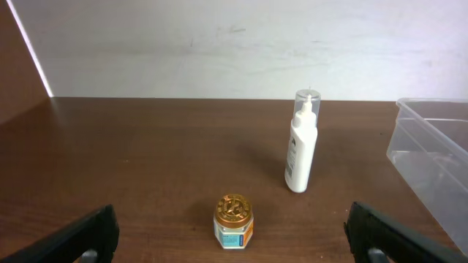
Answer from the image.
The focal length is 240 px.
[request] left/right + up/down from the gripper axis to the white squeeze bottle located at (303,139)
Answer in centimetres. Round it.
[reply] The sideways and vertical offset from the gripper's axis to the white squeeze bottle located at (303,139) is 8 cm to the right and 7 cm down.
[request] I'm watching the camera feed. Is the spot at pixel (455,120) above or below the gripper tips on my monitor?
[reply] In the picture, the spot at pixel (455,120) is above the gripper tips.
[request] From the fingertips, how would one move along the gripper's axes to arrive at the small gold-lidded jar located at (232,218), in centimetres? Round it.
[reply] The move is 0 cm to the left, 12 cm down and 11 cm forward.
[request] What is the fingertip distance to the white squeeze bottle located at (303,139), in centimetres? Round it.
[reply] 22 cm in a straight line.
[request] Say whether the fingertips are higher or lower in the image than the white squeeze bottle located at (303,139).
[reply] In the image, the fingertips appear lower than the white squeeze bottle located at (303,139).
